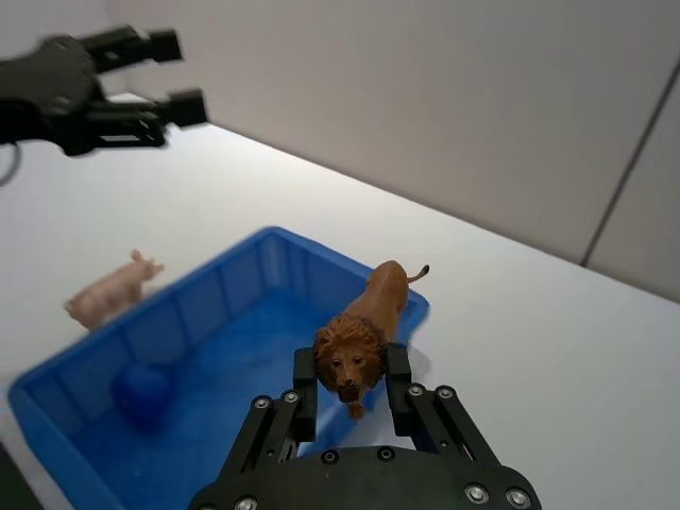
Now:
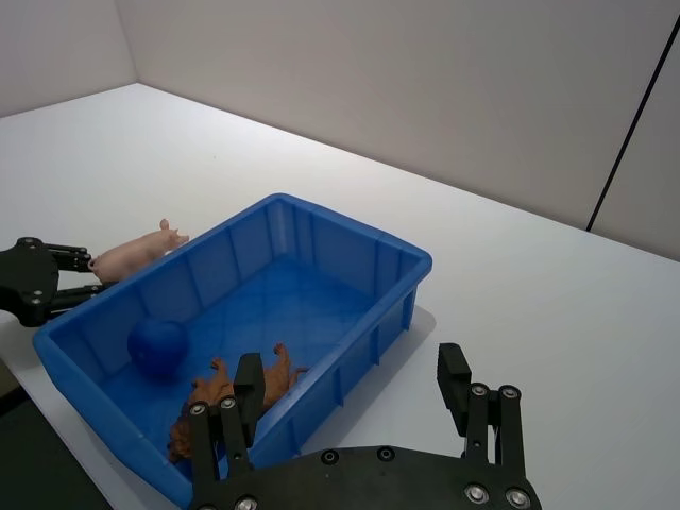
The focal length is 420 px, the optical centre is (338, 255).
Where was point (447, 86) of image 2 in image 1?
[446, 116]
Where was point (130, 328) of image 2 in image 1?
[113, 372]
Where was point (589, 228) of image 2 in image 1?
[585, 264]
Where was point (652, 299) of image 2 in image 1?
[649, 342]
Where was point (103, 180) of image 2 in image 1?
[90, 198]
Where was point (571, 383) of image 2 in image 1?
[569, 434]
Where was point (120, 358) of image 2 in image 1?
[102, 403]
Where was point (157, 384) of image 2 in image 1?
[141, 431]
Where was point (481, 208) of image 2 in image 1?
[477, 240]
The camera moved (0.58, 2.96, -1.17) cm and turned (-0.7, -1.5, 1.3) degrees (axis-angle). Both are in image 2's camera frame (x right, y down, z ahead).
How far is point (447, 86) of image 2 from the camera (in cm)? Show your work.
Same point in image 1: (446, 116)
Lens distortion: small
Corrected for the turn = (446, 116) rotated by (0.7, 1.5, -1.3) degrees = (455, 107)
Shift in y = 107 - 86 = 21 px
Pixels from centre = 107 - 255 = -148 px
Depth = (focal length · move down - pixels from centre · move ahead) / shift = (420 · 2.96 - (-148) · (-1.17)) / 21 = (1243.2 - 173.16) / 21 = 1070.04 / 21 = 51.0 cm
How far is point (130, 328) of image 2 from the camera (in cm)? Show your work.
Same point in image 1: (113, 372)
Lens distortion: small
Corrected for the turn = (113, 372) rotated by (0.7, 1.5, -1.3) degrees = (130, 370)
Shift in y = 370 - 328 = 42 px
Pixels from centre = 370 - 255 = 115 px
Depth = (focal length · move down - pixels from centre · move ahead) / shift = (420 · 2.96 - 115 · (-1.17)) / 42 = (1243.2 - (-134.55)) / 42 = 1377.75 / 42 = 32.8 cm
